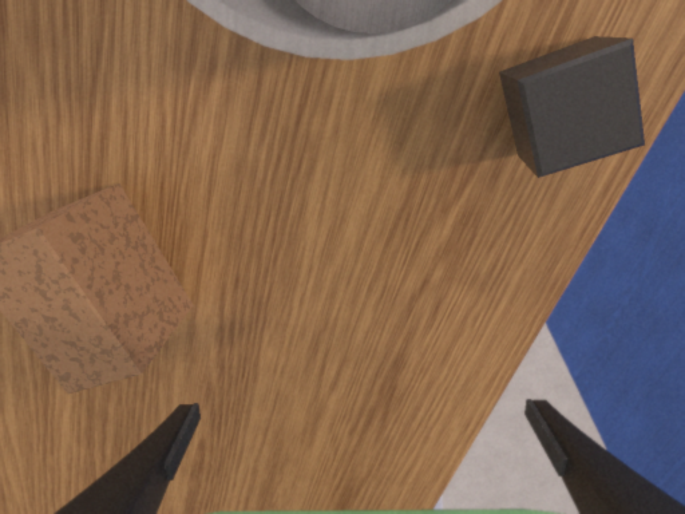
how far the cube located at 574,105 from the spot at 517,86
I need it in metres.
Answer:
0.017
The spot at 541,189 from the spot at 308,193, distance, in metres?
Answer:
0.090
closest to cam between the cube located at 574,105 and the spot at 537,313?
Answer:
cube located at 574,105
From this vantage point, how far off is the spot at 676,180, in metres?
Answer:
0.644
